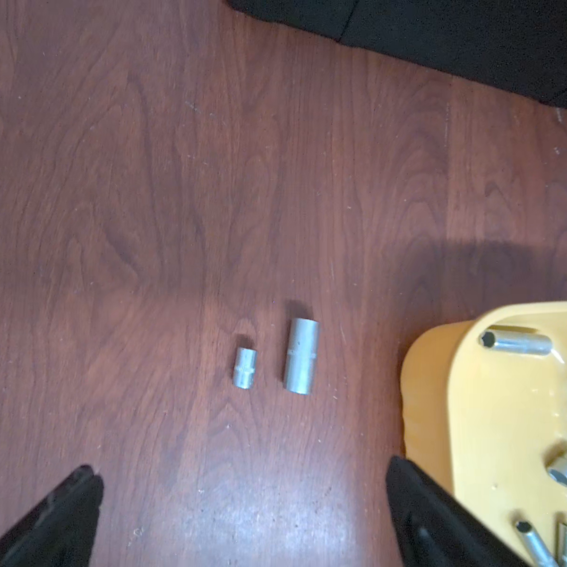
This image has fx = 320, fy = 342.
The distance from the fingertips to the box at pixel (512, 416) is 25.2 centimeters.
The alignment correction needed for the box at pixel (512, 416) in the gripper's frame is 20.1 centimeters to the right and 10.1 centimeters down.
